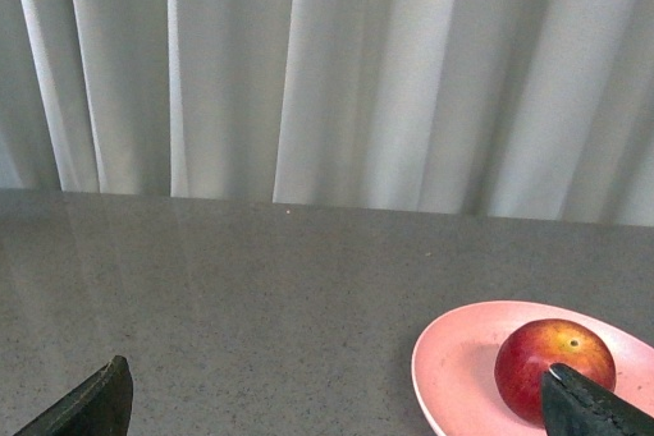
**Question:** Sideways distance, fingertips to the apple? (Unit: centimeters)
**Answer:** right by 17.9

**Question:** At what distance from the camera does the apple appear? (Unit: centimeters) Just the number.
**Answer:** 36.5

